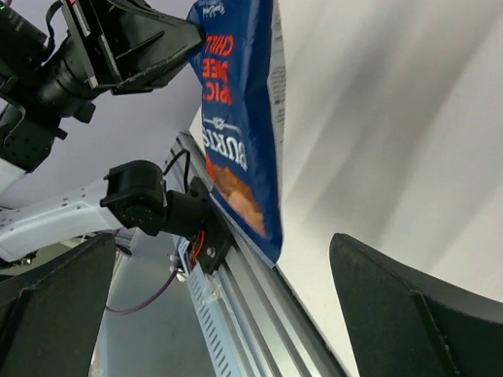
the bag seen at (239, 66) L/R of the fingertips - Right
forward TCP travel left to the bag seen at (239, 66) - 122 millimeters
